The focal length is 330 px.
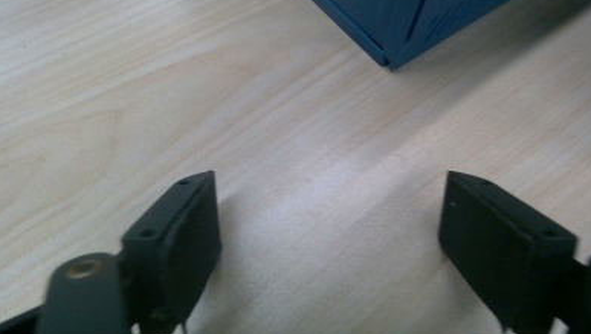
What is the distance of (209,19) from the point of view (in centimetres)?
14.8

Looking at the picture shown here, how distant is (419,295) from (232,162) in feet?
0.246

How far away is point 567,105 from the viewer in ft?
0.420

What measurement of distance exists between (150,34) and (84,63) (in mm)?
29

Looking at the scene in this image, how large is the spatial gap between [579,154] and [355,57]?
91mm

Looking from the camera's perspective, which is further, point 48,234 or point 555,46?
point 555,46

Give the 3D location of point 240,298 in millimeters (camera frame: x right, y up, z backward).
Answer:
(-17, -40, -100)

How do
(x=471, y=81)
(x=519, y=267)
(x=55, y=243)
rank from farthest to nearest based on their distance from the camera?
(x=471, y=81) > (x=55, y=243) > (x=519, y=267)

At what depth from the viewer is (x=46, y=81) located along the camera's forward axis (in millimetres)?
134

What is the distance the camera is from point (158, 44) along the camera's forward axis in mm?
142

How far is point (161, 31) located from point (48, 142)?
0.064m

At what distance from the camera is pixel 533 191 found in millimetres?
114

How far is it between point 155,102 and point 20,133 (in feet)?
0.166

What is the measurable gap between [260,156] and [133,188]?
0.045 metres

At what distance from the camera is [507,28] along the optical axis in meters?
0.143

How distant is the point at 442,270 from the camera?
0.103 metres

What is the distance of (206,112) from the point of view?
0.128 meters

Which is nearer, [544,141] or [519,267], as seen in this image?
[519,267]

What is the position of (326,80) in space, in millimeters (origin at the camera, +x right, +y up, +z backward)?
(12, 35, -133)

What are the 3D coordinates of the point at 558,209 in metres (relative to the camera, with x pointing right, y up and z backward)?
(0.089, -0.015, -0.111)

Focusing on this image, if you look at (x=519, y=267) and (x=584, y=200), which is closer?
(x=519, y=267)

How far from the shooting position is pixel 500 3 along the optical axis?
14.7 centimetres

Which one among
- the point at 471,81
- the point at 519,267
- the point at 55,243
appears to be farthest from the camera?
the point at 471,81
